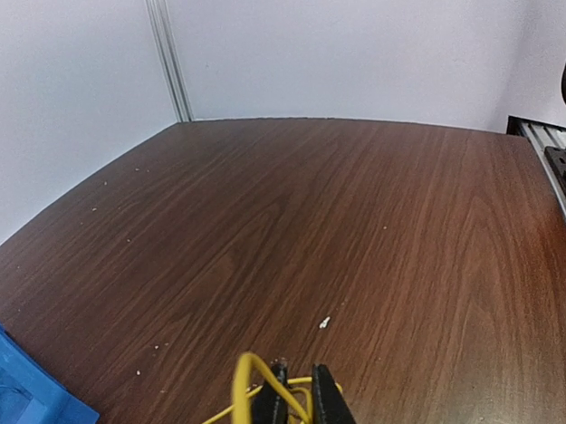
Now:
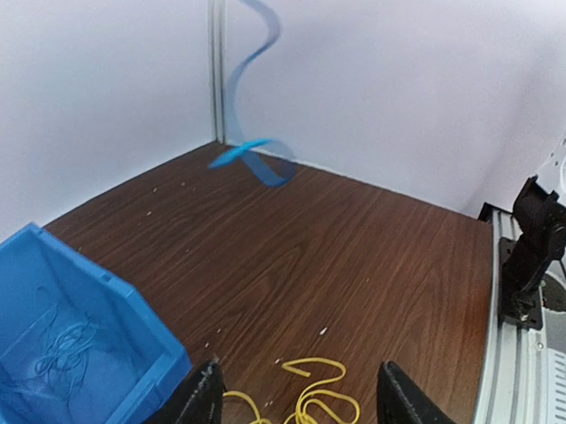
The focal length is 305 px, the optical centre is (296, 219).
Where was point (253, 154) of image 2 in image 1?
[220, 122]
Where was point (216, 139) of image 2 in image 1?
[181, 119]
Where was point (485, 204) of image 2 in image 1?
[510, 118]
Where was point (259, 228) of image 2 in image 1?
[222, 193]
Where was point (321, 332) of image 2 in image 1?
[322, 325]
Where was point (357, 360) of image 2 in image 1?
[392, 366]
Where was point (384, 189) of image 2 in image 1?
[383, 121]
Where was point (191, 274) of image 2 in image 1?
[129, 270]
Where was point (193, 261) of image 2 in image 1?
[134, 252]
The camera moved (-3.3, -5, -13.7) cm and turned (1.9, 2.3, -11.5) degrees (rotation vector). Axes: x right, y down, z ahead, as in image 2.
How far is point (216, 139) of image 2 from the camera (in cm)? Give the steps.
Same point in image 1: (181, 119)
Lens distortion: too large to triangulate
Depth ≈ 83.7 cm
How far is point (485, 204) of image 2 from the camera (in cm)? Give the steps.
Same point in image 1: (510, 118)
Lens distortion: too large to triangulate
Depth ≈ 55.4 cm
